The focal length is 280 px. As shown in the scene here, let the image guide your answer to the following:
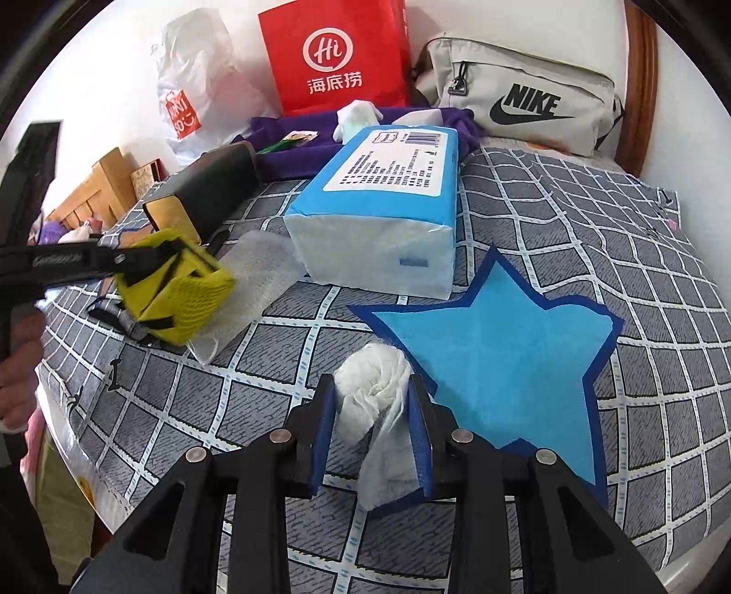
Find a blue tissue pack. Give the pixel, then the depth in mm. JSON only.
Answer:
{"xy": [378, 201], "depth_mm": 130}

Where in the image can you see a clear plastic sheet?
(256, 283)

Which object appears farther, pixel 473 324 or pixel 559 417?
pixel 473 324

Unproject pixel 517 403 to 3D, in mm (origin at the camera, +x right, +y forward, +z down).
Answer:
(66, 110, 42)

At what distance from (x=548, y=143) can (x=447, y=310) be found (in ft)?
1.298

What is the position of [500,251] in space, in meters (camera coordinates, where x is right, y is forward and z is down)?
(0.089, 0.177, -0.041)

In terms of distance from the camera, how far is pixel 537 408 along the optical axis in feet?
0.348

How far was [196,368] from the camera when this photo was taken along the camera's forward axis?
0.146m

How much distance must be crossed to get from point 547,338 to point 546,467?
88mm

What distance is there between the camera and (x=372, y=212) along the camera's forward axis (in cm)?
12.6

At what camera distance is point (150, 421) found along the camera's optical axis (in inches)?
4.93

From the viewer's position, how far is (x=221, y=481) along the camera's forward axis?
0.197ft

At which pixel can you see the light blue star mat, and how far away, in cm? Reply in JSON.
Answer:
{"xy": [502, 365], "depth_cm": 12.4}

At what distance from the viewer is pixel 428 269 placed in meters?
0.142

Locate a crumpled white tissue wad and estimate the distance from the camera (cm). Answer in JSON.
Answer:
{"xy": [373, 389], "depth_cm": 11.6}

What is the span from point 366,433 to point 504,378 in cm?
6.8

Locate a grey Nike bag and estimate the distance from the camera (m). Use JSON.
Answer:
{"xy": [521, 105], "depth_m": 0.291}

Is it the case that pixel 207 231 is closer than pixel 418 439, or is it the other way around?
pixel 418 439

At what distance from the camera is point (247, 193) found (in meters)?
0.276

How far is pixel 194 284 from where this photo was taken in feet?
0.480
